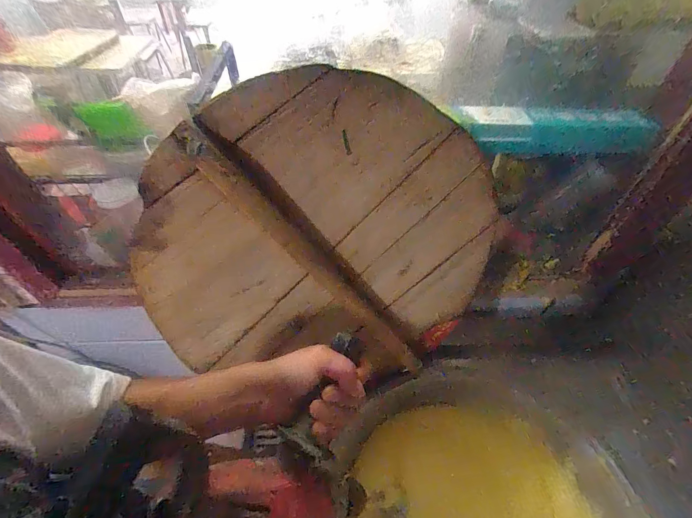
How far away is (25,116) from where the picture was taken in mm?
634

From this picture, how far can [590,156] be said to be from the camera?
0.537 m

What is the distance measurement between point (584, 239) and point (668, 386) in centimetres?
28.0

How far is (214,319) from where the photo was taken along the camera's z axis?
52.1 cm

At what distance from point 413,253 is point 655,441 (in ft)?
1.714

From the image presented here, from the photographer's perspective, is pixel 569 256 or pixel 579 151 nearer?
pixel 579 151

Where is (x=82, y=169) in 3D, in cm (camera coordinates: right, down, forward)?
(-45.7, -15.5, 60.0)

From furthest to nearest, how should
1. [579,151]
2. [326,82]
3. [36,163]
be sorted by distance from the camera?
[36,163]
[579,151]
[326,82]

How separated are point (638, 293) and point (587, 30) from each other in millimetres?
458

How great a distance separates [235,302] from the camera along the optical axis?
518mm

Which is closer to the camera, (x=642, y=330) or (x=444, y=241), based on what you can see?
(x=444, y=241)

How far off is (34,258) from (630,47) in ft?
3.506

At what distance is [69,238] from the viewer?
0.620 m

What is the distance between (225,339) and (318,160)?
318 millimetres

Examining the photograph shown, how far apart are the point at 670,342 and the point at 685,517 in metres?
0.266

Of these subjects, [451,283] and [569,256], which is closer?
[451,283]

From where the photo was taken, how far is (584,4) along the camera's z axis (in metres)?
0.547

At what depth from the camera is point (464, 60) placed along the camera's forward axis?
62.3 centimetres

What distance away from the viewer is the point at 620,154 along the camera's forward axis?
0.532 meters

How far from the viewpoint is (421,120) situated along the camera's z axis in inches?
16.86

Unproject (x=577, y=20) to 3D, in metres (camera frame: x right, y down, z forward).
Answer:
(0.378, -0.391, 0.566)

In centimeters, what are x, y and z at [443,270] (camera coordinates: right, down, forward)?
(16.1, 2.0, 57.0)

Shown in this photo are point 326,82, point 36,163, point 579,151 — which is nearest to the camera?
point 326,82
